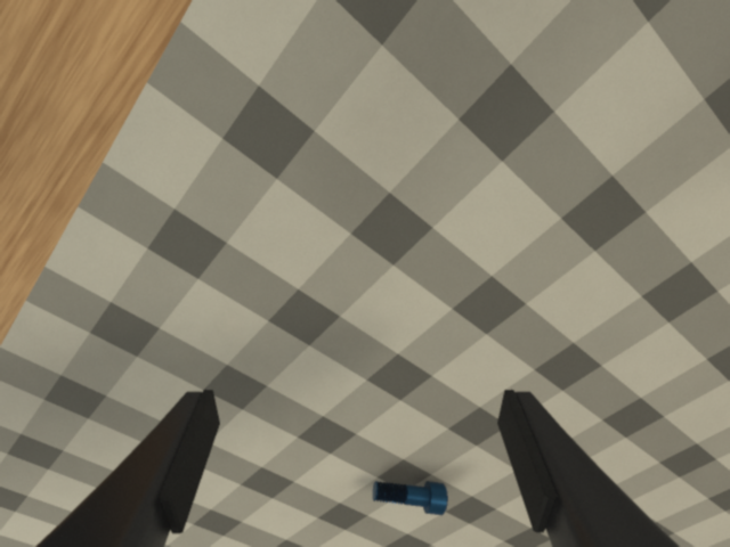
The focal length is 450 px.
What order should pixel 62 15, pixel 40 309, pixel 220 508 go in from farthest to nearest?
pixel 220 508 → pixel 40 309 → pixel 62 15

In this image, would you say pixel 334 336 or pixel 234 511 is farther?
pixel 234 511

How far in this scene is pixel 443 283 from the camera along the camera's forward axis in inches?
5.40

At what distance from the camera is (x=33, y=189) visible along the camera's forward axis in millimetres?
121

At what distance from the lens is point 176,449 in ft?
0.293

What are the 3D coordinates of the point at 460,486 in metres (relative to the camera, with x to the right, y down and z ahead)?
(0.041, 0.092, 0.196)

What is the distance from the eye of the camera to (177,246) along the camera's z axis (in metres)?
0.130

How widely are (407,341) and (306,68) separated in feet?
0.288

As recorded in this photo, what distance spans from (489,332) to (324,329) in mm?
54

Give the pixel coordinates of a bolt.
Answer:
[414,496]

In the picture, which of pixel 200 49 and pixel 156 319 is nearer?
pixel 200 49

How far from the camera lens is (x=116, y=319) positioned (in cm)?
14.4

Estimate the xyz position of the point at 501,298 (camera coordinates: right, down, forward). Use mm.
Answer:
(42, 8, 140)

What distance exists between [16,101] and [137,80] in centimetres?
3.1

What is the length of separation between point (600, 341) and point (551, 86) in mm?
87

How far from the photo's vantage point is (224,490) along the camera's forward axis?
196 mm

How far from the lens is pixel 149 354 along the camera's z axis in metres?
0.152

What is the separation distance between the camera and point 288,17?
9.8cm
